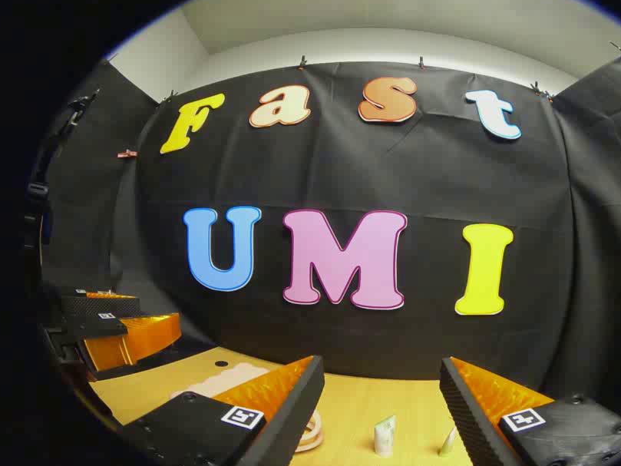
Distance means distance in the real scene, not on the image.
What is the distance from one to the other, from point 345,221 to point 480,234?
1.254 ft

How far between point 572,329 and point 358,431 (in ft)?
2.501

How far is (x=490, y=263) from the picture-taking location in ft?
1.755

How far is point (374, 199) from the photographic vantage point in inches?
25.21

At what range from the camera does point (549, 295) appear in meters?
0.456

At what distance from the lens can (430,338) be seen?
0.585 m

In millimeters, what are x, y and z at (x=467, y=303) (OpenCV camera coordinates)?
(425, 224, 551)

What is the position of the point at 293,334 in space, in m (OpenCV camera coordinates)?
(-0.070, 0.355, 0.716)

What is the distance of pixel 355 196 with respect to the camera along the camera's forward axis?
65.5 centimetres

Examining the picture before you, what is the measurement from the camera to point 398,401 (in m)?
0.513

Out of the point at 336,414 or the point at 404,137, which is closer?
the point at 336,414

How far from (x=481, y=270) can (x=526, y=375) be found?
514mm

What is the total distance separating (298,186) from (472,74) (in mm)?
843

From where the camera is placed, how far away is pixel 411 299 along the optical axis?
0.601m

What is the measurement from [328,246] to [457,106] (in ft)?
2.207

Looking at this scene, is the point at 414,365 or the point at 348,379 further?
the point at 348,379

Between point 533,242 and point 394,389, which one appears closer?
point 533,242

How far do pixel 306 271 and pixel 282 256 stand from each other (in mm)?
87

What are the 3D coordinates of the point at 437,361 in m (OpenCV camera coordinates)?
(0.363, 0.455, 0.580)

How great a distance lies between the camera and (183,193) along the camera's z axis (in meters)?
0.734

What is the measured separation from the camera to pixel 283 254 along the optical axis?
0.705 m
